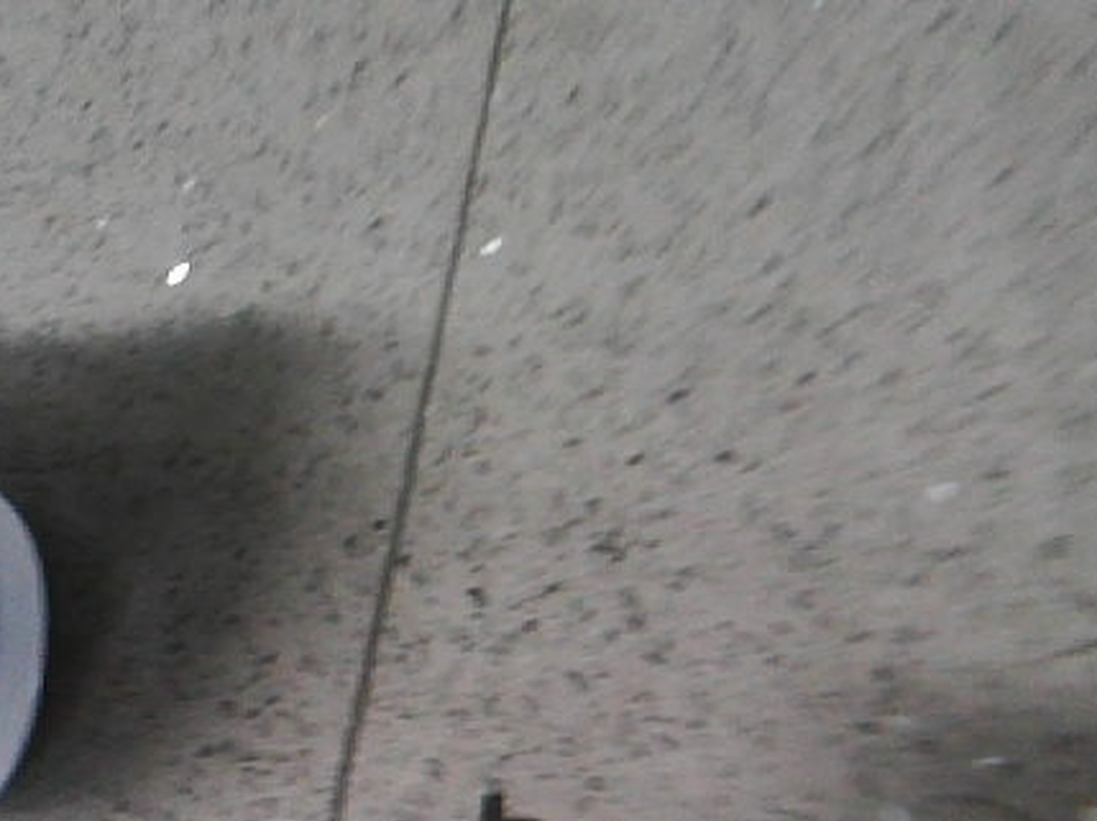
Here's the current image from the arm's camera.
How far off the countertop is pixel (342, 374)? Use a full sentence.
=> Measured up from the countertop, pixel (342, 374) is at 0.0 centimeters.
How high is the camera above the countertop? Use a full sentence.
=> The lens's height over the countertop is 20.0 centimeters.
